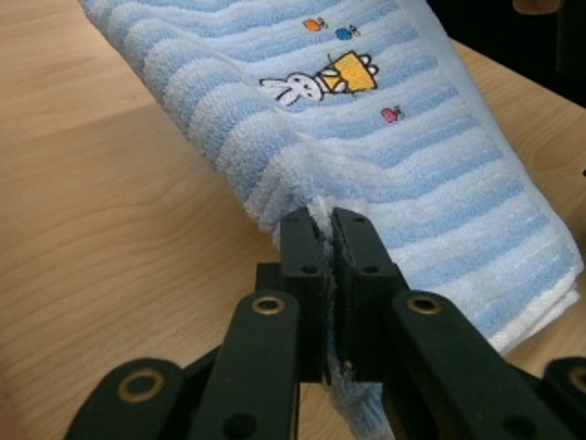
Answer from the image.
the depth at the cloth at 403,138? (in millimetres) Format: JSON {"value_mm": 186}
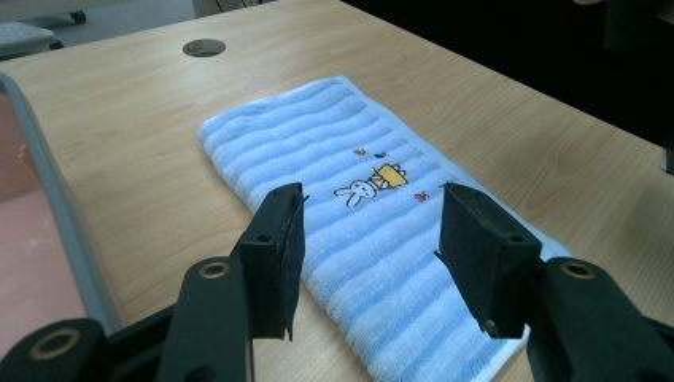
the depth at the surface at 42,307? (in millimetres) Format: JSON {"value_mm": 185}
